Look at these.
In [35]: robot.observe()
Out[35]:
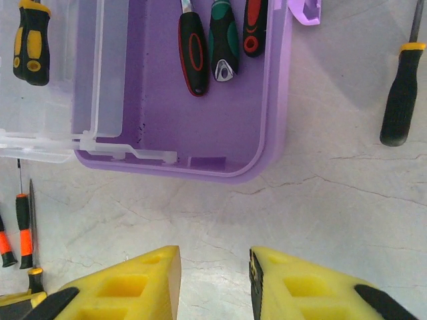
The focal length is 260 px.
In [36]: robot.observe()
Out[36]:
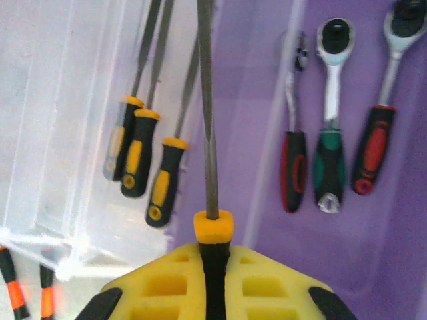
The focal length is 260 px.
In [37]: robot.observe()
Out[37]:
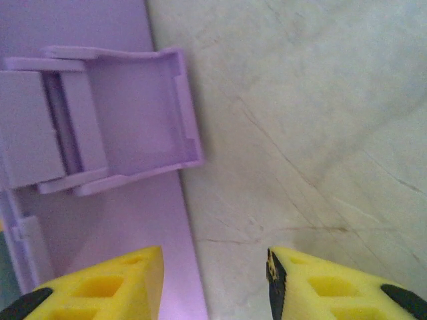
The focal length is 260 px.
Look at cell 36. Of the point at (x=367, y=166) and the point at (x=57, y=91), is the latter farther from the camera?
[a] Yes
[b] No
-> [a]
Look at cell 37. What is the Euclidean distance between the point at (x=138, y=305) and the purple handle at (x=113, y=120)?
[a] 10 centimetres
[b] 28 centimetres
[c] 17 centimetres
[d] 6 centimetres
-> [d]
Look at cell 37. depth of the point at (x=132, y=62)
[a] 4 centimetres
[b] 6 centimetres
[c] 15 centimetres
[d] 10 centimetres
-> [d]
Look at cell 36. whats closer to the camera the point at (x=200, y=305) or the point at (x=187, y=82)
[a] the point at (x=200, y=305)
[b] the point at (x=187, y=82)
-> [a]
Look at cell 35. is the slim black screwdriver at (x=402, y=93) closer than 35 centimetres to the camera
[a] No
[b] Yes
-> [b]
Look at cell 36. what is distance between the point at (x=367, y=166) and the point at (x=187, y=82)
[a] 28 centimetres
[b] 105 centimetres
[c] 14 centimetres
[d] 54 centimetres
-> [c]
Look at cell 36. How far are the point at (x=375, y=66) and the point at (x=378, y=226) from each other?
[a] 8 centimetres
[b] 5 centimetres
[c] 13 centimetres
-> [c]
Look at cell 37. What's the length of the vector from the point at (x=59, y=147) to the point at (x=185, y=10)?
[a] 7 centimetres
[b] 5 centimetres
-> [a]
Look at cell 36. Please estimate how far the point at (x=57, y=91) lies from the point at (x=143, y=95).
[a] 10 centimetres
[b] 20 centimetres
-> [b]
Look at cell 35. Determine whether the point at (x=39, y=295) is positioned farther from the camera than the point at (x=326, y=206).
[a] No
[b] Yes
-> [b]
